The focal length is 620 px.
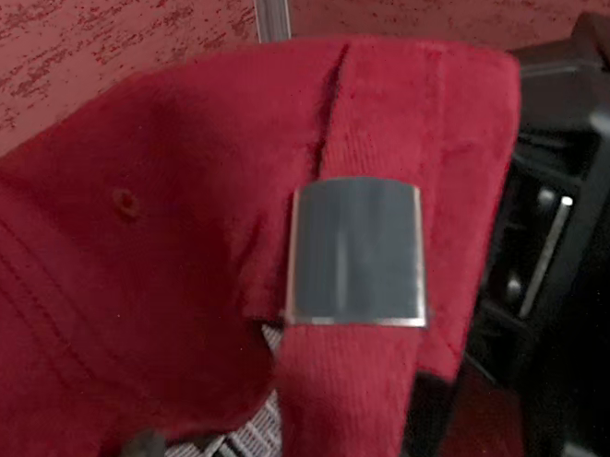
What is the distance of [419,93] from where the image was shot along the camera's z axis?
0.298 ft

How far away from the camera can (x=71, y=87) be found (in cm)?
60.2

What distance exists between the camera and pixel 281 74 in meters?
0.094

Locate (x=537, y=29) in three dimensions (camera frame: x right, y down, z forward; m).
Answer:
(0.242, -0.197, 0.645)

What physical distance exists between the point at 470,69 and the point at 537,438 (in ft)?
0.261

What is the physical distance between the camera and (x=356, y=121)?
0.089m

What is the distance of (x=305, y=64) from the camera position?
0.308ft

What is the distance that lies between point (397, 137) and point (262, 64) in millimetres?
24

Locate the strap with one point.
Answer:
(329,417)

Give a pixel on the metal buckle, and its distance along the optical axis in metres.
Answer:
[357,256], 0.084 metres

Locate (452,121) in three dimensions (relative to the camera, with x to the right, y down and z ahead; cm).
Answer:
(2.1, -1.5, 9.1)

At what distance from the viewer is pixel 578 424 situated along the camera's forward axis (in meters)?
0.131

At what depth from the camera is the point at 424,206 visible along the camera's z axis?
0.087m

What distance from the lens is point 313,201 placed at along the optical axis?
0.086 meters
